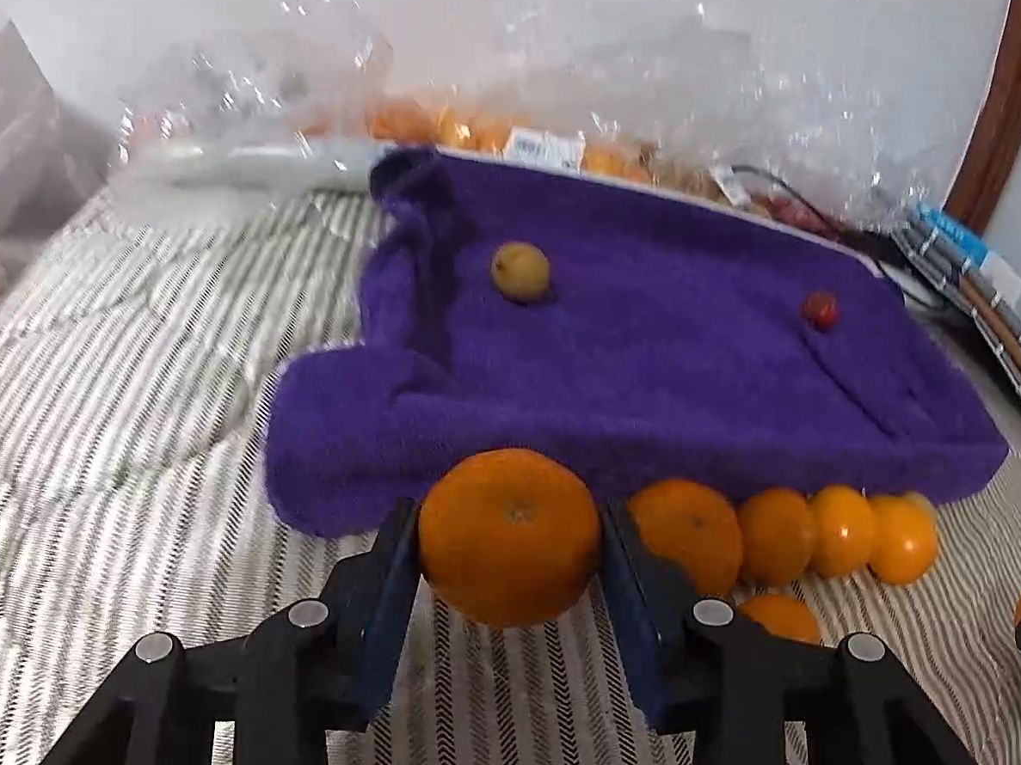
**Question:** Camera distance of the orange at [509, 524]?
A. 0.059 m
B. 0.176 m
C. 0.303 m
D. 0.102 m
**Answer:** D. 0.102 m

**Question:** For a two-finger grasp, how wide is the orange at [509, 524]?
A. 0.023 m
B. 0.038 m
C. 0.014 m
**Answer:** B. 0.038 m

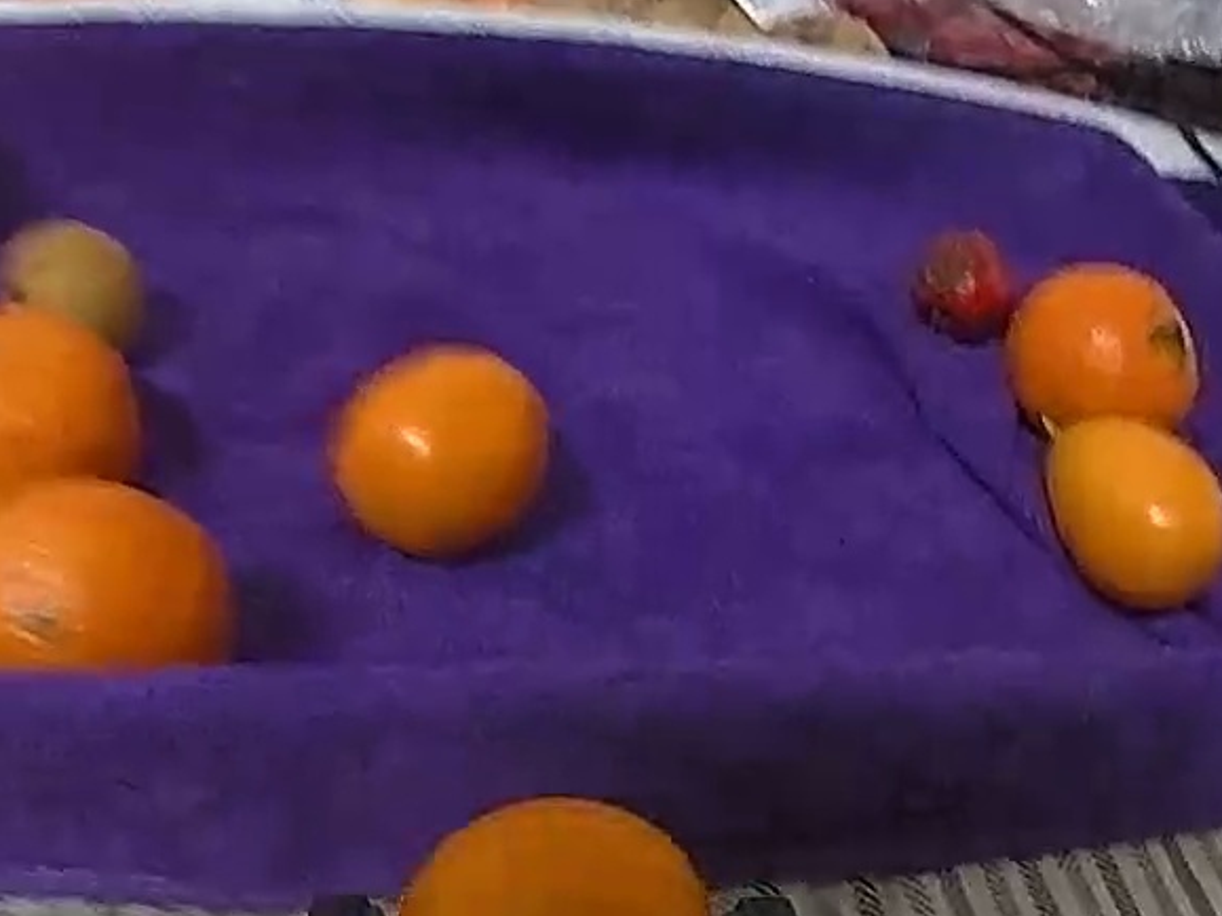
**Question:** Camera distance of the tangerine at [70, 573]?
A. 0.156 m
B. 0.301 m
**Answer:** A. 0.156 m

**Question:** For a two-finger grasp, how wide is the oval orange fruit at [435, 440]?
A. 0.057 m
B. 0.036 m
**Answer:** B. 0.036 m

